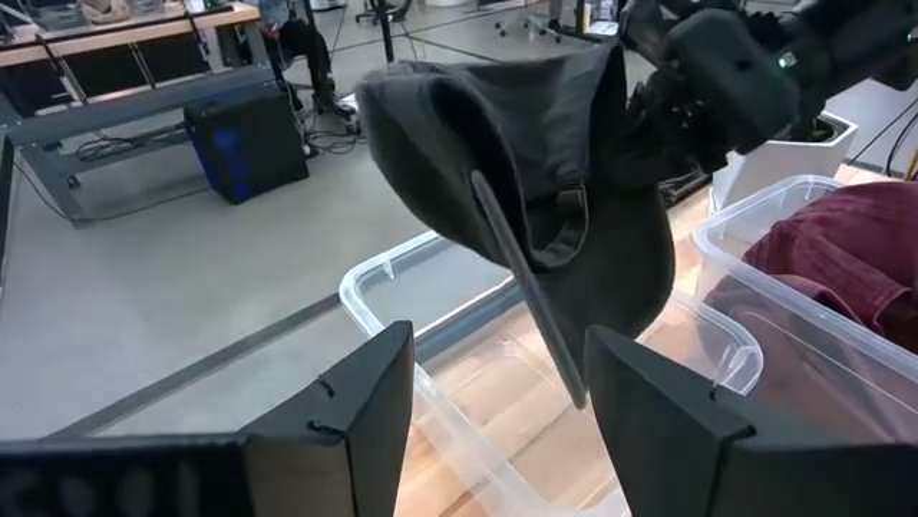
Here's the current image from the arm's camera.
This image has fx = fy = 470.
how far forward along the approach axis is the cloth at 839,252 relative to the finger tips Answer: 24.9 centimeters
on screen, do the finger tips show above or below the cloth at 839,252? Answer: below
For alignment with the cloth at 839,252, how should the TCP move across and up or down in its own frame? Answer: right 28.7 centimeters / down 6.0 centimeters
